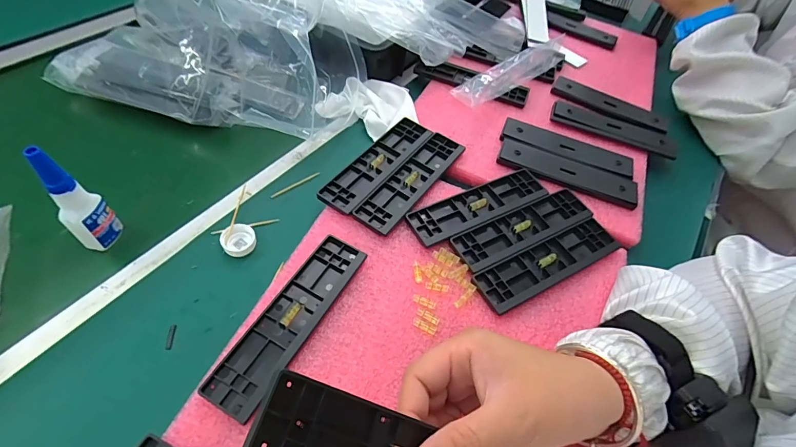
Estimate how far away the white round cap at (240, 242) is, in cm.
36.8
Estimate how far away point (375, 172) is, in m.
0.420
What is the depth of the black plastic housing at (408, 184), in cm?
41.4
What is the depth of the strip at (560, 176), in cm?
44.5
